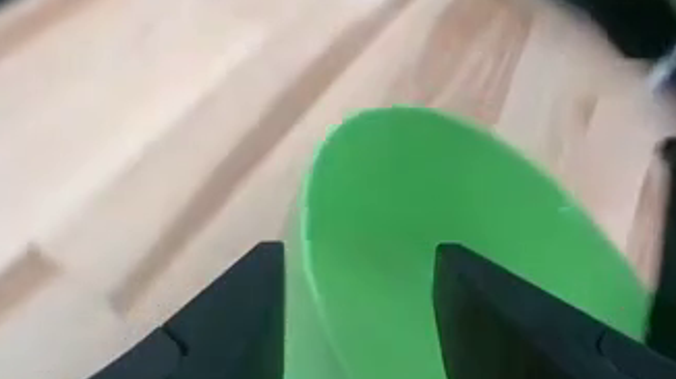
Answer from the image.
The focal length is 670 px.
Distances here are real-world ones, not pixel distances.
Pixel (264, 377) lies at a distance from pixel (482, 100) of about 34.1 centimeters.
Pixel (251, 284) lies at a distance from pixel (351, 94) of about 28.2 centimeters.
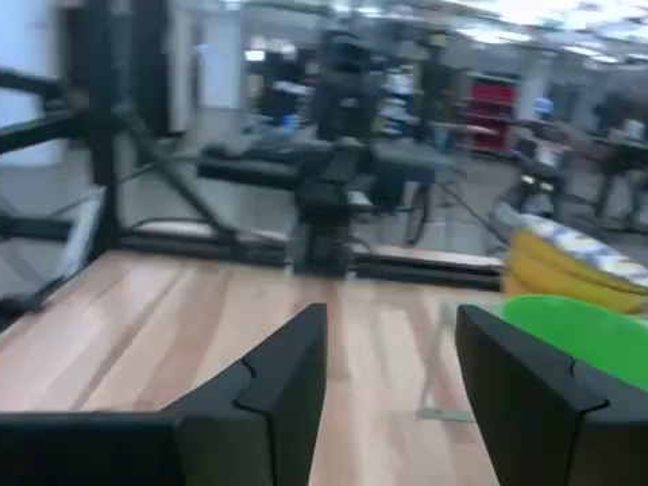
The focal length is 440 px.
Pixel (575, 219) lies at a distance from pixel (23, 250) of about 420.5 centimeters.
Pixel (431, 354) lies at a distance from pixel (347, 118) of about 32.7 centimeters.
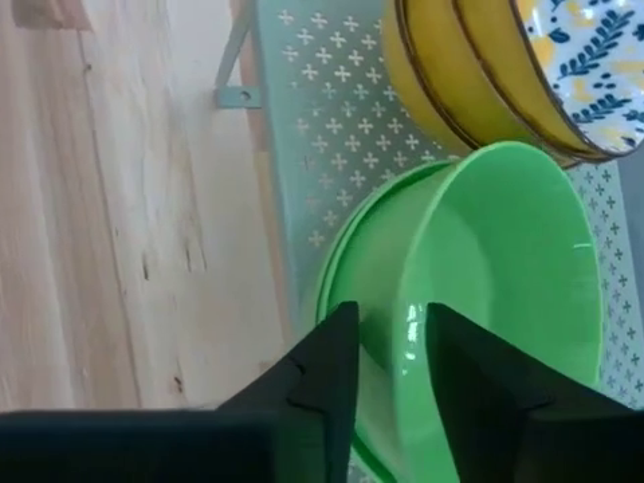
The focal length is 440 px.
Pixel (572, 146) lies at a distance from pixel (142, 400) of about 27.4 centimeters.
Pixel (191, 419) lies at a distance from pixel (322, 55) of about 18.6 centimeters.
